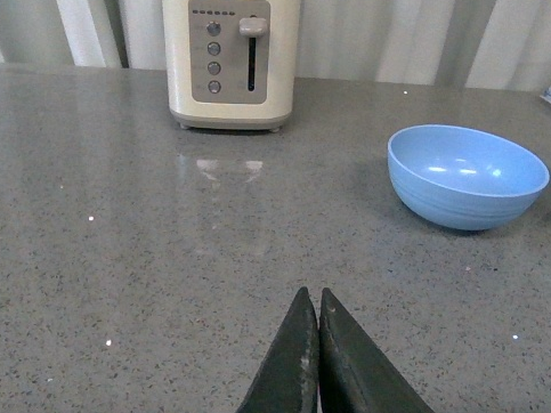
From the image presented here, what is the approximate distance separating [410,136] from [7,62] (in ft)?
2.371

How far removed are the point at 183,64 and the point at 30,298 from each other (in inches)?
11.70

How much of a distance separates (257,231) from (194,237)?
0.053 metres

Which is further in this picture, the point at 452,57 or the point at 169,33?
the point at 452,57

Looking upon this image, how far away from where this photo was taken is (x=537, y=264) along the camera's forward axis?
1.195 ft

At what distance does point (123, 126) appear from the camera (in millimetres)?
569

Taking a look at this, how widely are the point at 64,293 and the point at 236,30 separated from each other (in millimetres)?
310

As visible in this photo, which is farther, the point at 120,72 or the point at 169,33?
the point at 120,72

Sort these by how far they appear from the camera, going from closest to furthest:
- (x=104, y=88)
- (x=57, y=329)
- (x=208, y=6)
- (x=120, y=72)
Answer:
(x=57, y=329) → (x=208, y=6) → (x=104, y=88) → (x=120, y=72)

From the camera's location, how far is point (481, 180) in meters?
0.437

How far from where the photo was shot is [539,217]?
424 millimetres

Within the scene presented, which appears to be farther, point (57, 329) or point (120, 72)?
point (120, 72)

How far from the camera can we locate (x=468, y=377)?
26.8 cm

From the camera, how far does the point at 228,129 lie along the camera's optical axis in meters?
0.540

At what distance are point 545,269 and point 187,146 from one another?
1.225 feet

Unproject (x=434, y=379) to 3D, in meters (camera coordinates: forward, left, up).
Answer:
(0.265, -0.092, -0.101)

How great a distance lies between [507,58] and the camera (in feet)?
2.435

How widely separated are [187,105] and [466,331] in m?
0.372

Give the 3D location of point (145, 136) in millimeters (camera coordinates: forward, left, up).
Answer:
(544, 156, 84)

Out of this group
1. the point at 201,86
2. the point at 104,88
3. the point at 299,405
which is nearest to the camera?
the point at 299,405

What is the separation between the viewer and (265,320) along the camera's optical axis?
0.980 ft

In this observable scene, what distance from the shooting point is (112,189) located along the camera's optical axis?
0.433 meters

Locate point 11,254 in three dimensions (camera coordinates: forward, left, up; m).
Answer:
(0.342, 0.202, -0.037)
